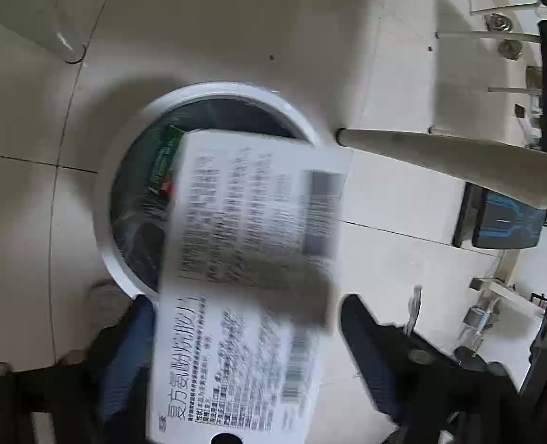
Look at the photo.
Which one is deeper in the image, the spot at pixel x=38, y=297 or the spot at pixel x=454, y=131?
The spot at pixel x=454, y=131
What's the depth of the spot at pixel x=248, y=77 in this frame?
Around 49.2cm
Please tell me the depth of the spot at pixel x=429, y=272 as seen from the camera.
Around 99.6cm
